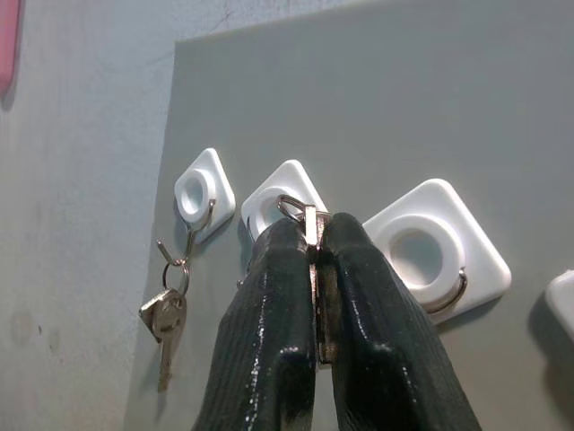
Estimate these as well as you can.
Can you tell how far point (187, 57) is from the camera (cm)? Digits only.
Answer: 23
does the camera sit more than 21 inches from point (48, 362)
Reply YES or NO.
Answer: NO
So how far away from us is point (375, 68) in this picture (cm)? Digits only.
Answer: 14
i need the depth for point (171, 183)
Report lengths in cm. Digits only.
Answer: 23
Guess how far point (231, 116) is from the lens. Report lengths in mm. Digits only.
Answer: 199
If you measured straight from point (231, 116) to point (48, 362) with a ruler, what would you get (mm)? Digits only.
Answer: 337
